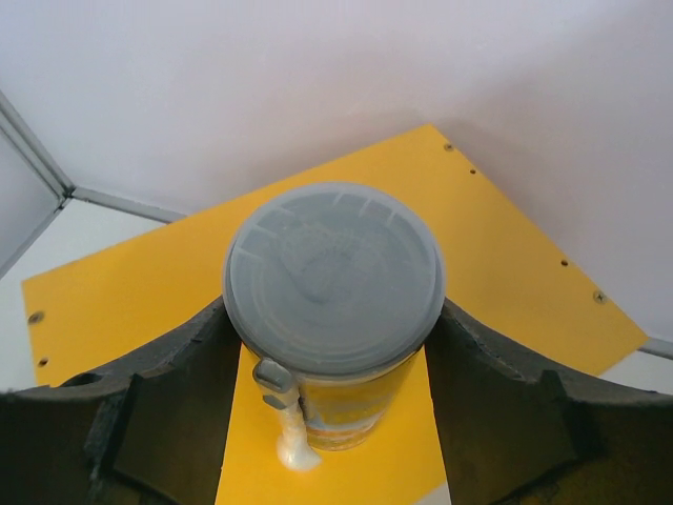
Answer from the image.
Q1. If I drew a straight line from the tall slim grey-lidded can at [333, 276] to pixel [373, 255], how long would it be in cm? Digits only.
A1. 1.4

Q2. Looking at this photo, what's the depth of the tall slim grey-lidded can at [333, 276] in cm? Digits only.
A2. 12.0

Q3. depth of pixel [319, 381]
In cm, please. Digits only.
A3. 11.4

